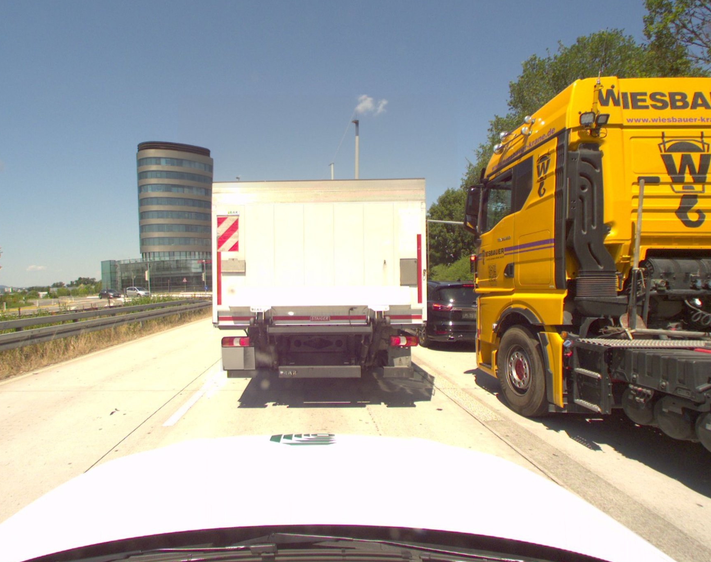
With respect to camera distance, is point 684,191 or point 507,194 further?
point 507,194

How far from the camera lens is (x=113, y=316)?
11263 millimetres

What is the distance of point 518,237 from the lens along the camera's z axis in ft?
16.6

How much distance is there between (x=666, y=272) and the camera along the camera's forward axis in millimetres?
4354

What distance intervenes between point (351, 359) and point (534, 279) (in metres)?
2.31

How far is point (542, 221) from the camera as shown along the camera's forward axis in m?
4.60

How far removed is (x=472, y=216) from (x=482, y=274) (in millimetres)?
834

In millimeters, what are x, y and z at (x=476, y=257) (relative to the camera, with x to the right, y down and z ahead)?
(1733, -345, 6311)

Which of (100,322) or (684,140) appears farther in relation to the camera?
(100,322)

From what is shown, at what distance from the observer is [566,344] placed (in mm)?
4256

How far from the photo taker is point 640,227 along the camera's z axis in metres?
4.45

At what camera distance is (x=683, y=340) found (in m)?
4.13

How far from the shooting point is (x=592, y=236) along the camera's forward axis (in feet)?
14.4

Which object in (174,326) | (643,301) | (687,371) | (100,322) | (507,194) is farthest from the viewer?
(174,326)

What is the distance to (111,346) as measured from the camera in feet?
31.1

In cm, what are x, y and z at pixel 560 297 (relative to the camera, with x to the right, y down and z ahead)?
(217, 18, 474)

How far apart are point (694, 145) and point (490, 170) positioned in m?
2.03

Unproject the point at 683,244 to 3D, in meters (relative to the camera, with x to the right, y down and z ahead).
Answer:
(3.22, -0.36, 4.56)

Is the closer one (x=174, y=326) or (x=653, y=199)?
(x=653, y=199)

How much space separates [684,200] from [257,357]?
16.1ft

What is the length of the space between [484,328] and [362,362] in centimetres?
193

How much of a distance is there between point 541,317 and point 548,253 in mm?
670

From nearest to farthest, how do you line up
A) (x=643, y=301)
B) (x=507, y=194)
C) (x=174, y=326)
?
1. (x=643, y=301)
2. (x=507, y=194)
3. (x=174, y=326)
